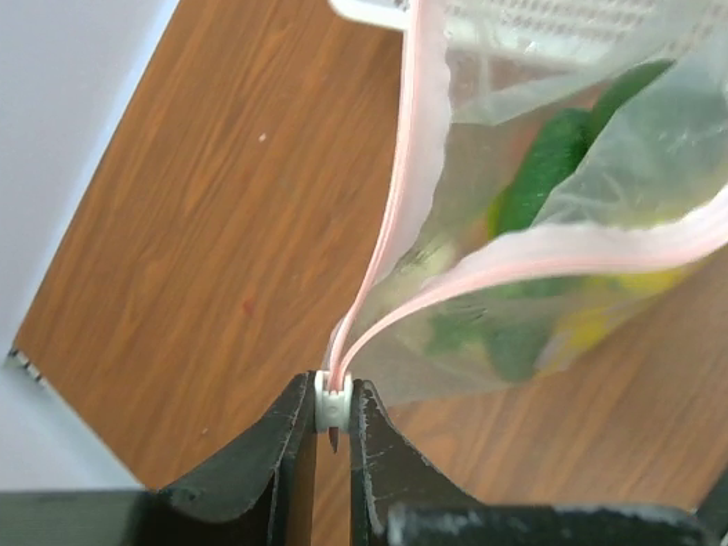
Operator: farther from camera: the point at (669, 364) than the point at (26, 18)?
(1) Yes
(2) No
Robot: 2
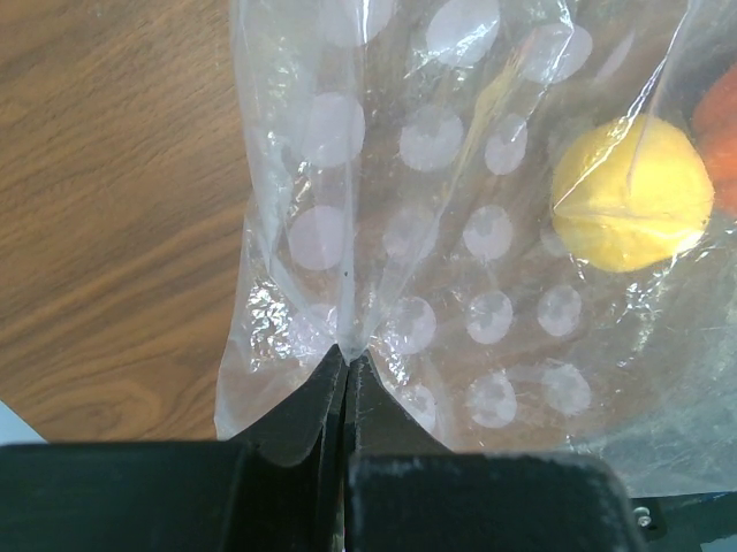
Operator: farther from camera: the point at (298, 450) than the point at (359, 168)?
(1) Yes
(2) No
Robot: 2
